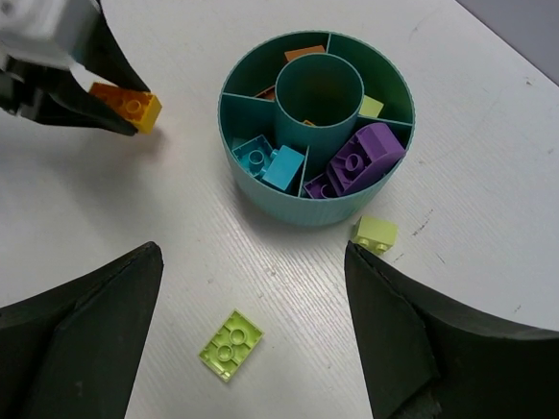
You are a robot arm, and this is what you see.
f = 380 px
find the forward offset of the teal bowl located at x=250, y=113 from the fingertips along the gripper's pointing direction 6.8 in
How far sideways must you move the gripper to be aligned with the teal bowl located at x=250, y=113? left: 0.4 in
